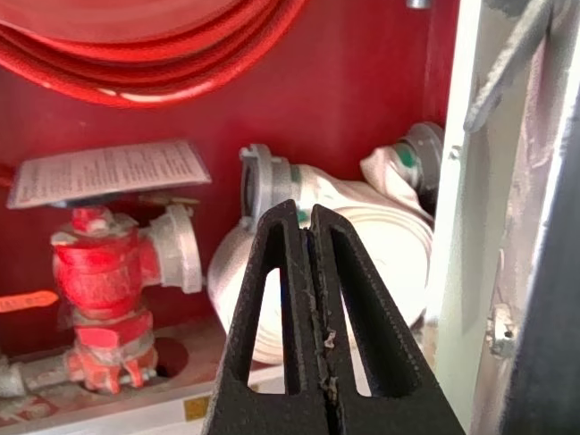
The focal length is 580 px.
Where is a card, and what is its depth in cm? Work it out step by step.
Pixel: (108, 171)
Endpoints: (12, 185), (200, 159)
Size in the image = √((200 − 12)² + (185 − 159)²) = 190 px
Physical size ≈ 20.0 cm
Distance = focal length × physical size ÷ size in the image = 580 × 20.0 ÷ 190 = 61.1 cm
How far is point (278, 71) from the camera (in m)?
0.723
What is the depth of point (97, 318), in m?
0.680
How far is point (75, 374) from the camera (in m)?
0.729
